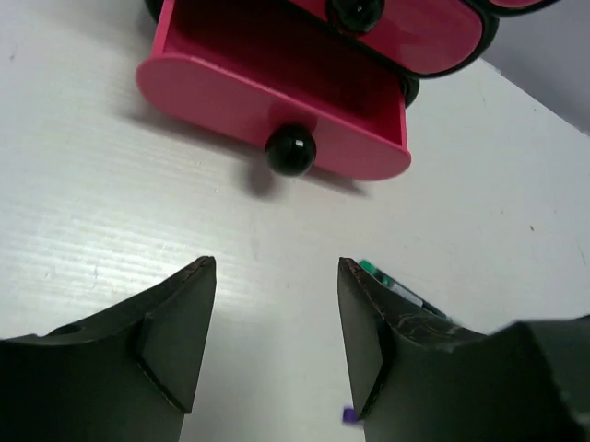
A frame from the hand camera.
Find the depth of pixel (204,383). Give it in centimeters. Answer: Looks like 18.7 centimeters.
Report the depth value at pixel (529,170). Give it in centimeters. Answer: Approximately 44.3 centimeters.
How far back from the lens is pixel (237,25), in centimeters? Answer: Pixel (237,25) sits about 24.8 centimeters away.
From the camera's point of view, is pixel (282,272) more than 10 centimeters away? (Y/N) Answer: Y
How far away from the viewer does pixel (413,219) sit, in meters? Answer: The camera is 0.306 meters from pixel (413,219).
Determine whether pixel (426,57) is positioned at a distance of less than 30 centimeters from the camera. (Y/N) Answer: Y
